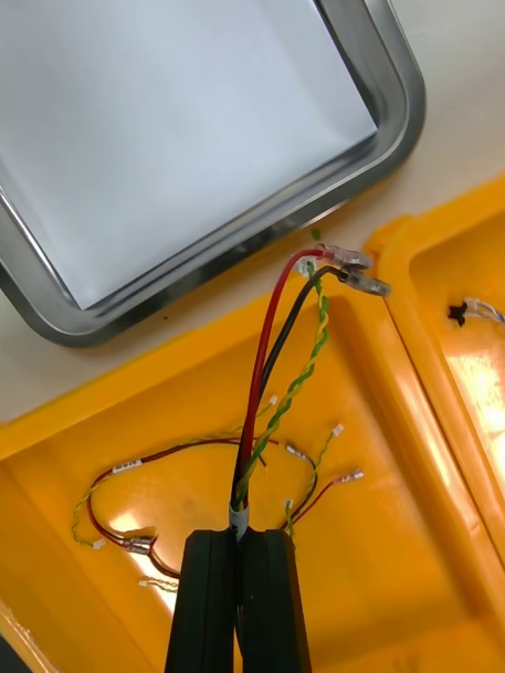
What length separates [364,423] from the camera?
305mm

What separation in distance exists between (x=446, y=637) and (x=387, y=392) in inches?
10.01

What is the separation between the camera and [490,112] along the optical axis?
0.250 metres

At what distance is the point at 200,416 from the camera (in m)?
0.305

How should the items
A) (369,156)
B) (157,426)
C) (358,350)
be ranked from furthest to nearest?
(157,426)
(358,350)
(369,156)

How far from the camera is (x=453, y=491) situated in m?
0.247

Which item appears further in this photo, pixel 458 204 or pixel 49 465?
pixel 49 465

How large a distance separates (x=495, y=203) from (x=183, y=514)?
284 mm

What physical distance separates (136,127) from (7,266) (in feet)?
0.366

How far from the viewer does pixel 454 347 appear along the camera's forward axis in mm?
290

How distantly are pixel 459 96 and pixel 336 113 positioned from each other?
0.070 metres

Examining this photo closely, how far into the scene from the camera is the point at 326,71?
0.243m

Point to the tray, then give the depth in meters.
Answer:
(396, 112), 0.231 meters

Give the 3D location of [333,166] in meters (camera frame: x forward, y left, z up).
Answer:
(0.255, -0.047, 0.100)

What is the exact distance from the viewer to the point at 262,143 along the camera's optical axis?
0.254 metres

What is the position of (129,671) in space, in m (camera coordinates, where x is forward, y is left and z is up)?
(0.347, 0.099, -0.269)

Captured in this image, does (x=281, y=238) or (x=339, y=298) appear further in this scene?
(x=281, y=238)

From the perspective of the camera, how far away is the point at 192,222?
0.877ft
